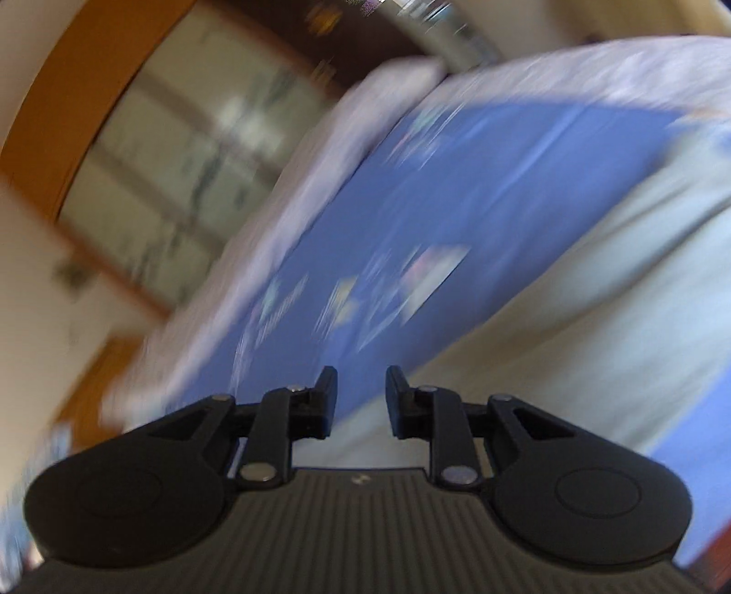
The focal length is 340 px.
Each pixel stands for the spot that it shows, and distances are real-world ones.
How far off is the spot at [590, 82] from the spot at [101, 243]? about 288.9cm
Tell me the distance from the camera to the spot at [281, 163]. about 217.0cm
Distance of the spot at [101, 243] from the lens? about 205.6cm
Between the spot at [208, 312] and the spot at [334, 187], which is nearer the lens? the spot at [334, 187]
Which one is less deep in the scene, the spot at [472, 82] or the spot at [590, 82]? the spot at [590, 82]
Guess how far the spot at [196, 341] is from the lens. about 107.8cm
